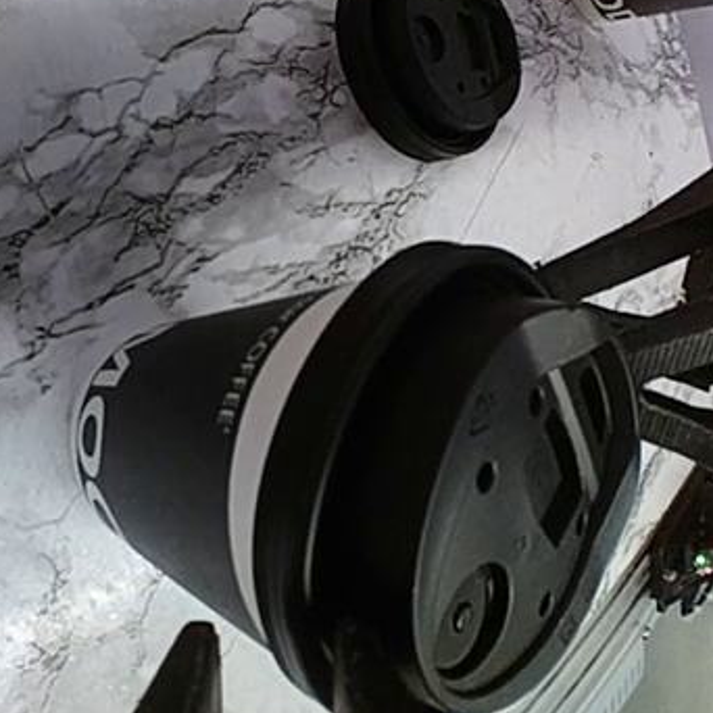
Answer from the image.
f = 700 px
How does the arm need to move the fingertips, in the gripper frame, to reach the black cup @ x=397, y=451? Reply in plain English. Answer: 1.6 centimetres to the right, 2.9 centimetres up and 1.1 centimetres forward, relative to the hand.
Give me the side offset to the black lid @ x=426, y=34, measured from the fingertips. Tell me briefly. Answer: 5.8 centimetres to the right, more or less.
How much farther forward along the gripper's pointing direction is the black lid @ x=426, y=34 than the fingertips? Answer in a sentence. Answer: The black lid @ x=426, y=34 is 20.5 centimetres ahead.
